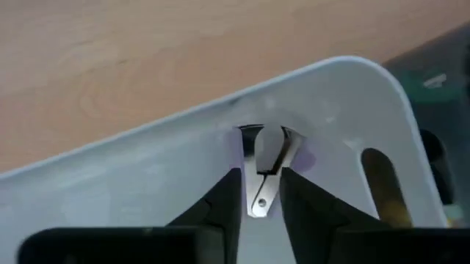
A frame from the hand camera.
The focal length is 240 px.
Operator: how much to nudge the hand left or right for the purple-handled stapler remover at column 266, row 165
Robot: From here, 0.8 cm right.
